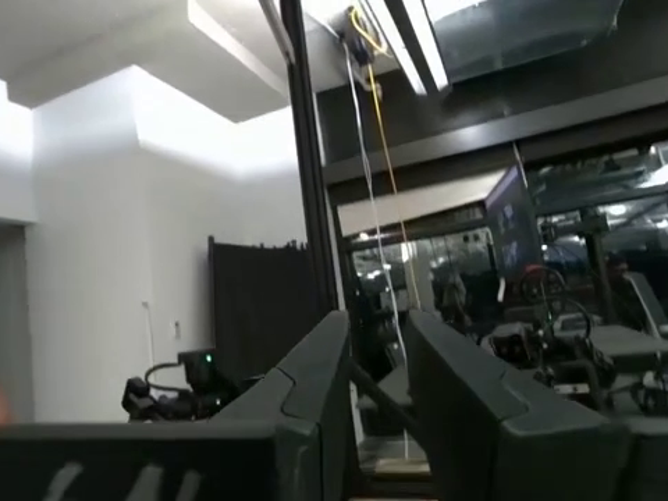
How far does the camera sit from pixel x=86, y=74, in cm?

Its depth is about 321.4 cm.

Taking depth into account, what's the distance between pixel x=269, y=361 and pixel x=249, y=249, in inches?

About 35.4 in.

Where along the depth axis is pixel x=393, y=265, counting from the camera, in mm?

It's about 3882 mm away.

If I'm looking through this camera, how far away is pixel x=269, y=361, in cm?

Its depth is about 337.1 cm.

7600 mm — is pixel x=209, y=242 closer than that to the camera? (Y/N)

Y

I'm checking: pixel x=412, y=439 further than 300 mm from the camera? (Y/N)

Y

